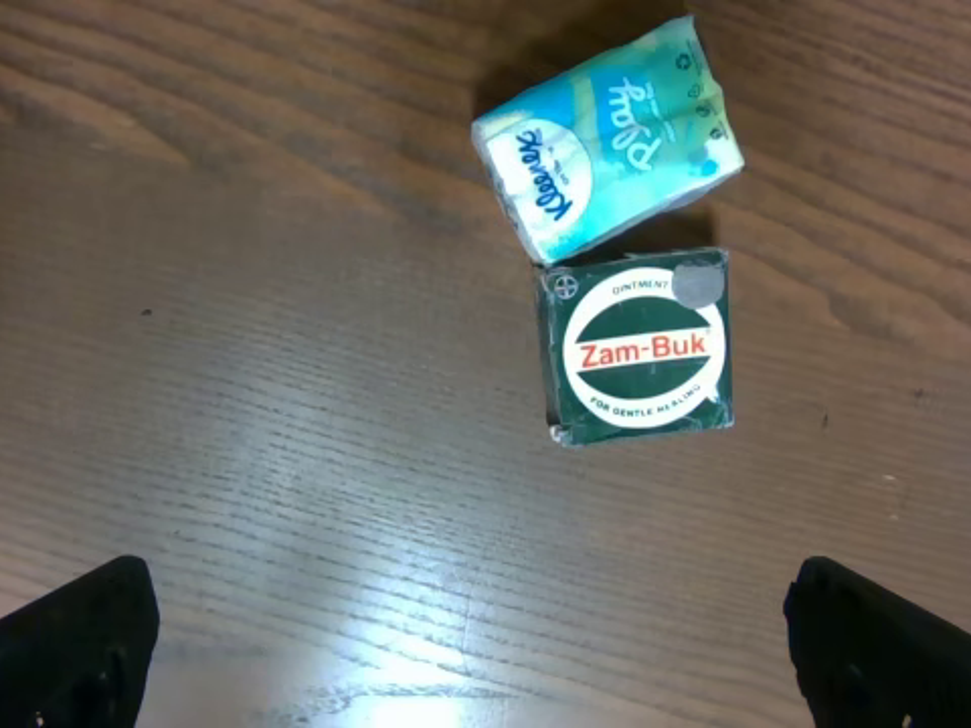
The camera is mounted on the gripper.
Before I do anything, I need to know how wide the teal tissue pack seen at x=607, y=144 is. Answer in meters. 0.05
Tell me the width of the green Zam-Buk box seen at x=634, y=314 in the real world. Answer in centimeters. 6
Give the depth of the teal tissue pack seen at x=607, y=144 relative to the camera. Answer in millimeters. 202
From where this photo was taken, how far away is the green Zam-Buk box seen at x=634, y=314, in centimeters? 22
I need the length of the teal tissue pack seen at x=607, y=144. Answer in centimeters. 8
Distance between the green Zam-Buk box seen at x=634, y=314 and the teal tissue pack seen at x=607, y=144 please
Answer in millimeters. 56
